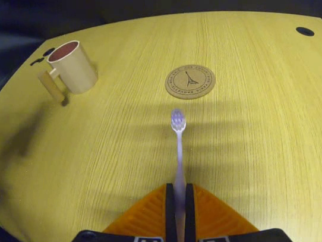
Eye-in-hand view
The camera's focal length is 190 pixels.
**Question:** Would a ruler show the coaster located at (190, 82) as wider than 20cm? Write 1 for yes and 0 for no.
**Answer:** 0

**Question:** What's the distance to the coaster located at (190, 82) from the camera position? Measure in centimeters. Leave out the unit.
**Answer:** 33.5

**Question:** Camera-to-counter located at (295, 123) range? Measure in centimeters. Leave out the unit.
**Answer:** 24.0

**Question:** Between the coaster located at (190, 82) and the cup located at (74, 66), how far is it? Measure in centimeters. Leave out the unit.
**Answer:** 21.9

